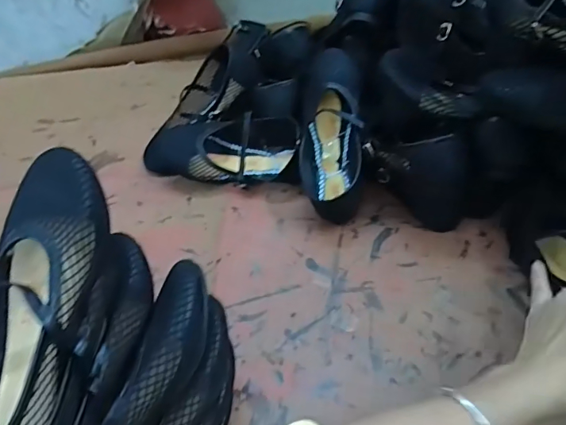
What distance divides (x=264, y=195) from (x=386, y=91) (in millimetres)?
219

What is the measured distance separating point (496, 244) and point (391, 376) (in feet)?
0.732

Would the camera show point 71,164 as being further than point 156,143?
No

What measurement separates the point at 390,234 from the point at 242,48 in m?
0.459

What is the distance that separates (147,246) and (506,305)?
0.450 meters

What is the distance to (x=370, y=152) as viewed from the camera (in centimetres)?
54.3

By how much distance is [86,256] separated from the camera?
0.311 metres

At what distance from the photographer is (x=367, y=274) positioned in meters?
0.524

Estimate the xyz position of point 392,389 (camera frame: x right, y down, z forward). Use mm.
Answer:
(106, 171, 427)

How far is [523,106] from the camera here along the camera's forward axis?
0.457 m

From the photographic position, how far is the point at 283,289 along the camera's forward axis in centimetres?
52.0

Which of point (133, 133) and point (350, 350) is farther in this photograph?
point (133, 133)

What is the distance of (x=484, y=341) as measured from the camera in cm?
45.3

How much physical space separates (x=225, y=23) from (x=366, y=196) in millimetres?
553

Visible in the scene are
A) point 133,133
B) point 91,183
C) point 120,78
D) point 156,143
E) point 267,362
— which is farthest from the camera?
point 120,78

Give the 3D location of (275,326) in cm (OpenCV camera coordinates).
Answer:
(-0.8, 12.5, 48.4)

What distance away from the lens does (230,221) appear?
1.995 feet

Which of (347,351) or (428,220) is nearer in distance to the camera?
(347,351)

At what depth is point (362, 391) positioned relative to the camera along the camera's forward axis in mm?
426

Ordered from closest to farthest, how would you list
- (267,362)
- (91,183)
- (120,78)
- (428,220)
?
(91,183)
(267,362)
(428,220)
(120,78)

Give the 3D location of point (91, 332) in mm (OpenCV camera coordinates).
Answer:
(-139, 87, 322)

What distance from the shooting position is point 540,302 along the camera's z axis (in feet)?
1.190

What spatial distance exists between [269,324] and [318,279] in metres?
0.081
